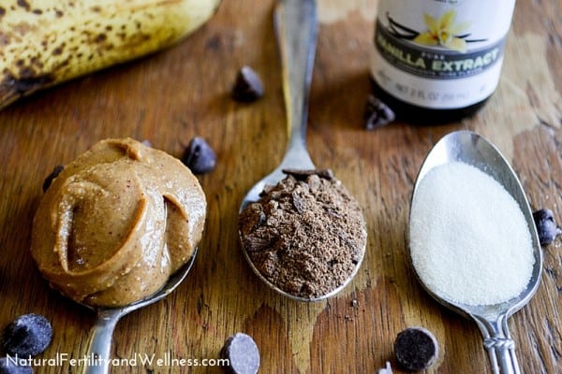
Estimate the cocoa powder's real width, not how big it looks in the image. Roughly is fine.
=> ~40 millimeters
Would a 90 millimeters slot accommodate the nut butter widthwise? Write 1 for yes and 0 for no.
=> 1
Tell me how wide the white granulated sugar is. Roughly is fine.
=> ~38 millimeters
